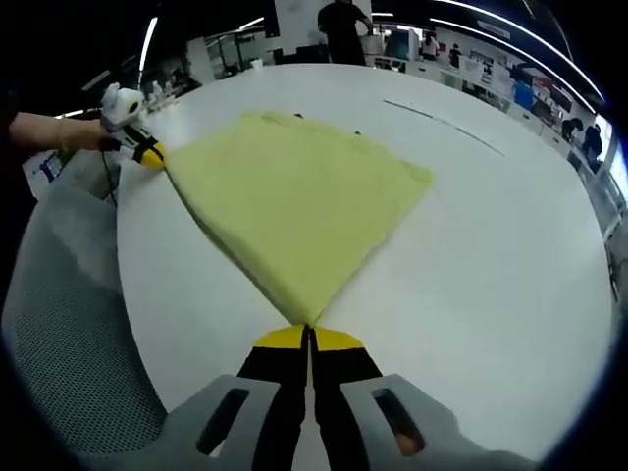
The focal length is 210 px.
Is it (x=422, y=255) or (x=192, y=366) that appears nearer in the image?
(x=192, y=366)

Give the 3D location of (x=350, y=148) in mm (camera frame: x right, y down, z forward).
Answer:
(49, -106, 232)

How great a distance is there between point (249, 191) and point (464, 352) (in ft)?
0.775

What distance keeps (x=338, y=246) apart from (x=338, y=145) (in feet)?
0.482

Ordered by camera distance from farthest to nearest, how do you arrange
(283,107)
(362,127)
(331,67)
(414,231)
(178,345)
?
(331,67) → (283,107) → (362,127) → (414,231) → (178,345)

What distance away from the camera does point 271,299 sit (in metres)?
0.138

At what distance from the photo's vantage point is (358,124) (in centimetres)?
29.5

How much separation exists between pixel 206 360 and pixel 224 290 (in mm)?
56

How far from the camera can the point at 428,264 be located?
0.462ft

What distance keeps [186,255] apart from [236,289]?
0.227 feet

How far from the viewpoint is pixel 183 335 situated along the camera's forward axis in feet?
0.407

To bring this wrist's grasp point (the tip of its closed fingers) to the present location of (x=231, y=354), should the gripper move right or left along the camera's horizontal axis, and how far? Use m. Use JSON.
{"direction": "left", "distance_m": 0.064}

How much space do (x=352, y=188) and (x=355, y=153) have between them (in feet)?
0.210

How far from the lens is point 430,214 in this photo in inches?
6.67

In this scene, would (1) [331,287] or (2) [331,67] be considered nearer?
(1) [331,287]

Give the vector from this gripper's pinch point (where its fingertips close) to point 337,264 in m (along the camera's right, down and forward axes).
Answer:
(0.008, -0.036, 0.019)

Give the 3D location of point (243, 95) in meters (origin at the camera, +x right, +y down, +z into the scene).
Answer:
(-0.214, -0.456, 0.535)

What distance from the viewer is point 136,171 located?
33.0 centimetres

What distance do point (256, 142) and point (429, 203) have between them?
23.9cm

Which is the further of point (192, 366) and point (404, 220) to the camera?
point (404, 220)

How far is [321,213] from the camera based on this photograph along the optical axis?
0.578ft

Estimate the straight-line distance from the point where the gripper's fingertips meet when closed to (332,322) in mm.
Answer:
4

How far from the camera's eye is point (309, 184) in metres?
0.200

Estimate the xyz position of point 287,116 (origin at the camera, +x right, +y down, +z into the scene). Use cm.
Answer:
(-3.8, -20.4, 31.0)

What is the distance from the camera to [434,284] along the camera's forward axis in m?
0.130

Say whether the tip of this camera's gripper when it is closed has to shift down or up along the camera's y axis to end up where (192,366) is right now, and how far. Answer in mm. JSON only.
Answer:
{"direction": "down", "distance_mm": 37}

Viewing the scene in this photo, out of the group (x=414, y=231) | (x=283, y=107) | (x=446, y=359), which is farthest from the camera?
(x=283, y=107)
